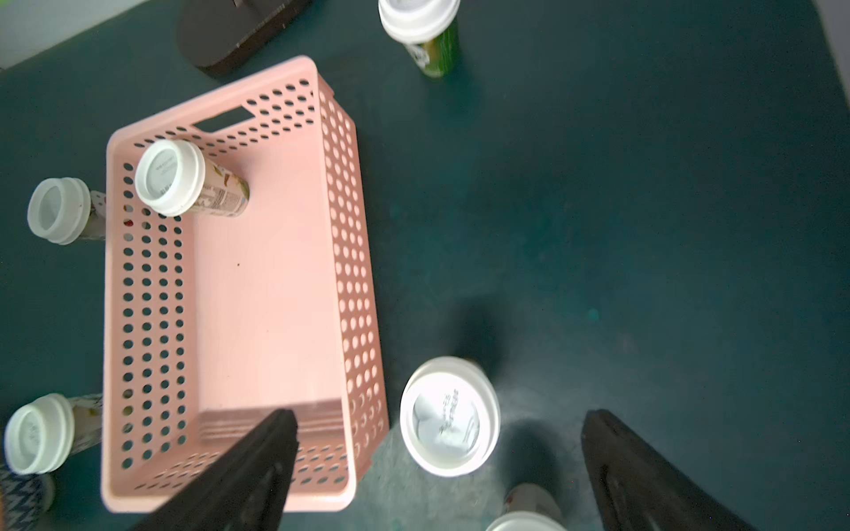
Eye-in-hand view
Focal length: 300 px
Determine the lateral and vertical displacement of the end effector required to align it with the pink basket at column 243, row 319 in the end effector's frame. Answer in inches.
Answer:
8.8 in to the left; 4.9 in down
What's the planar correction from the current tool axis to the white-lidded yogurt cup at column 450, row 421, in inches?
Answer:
0.4 in to the right; 3.8 in down
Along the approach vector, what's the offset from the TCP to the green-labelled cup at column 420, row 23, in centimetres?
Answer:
24.8 cm
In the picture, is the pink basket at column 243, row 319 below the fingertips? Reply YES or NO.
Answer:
NO
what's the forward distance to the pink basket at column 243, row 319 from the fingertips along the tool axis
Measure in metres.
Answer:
0.216 m
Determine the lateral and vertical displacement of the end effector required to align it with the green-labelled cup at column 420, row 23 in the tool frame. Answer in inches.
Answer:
0.6 in to the left; 5.6 in up
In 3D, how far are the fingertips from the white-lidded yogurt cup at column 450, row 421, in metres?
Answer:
0.121 m
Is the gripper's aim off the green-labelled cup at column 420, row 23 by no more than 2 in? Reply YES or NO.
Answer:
NO
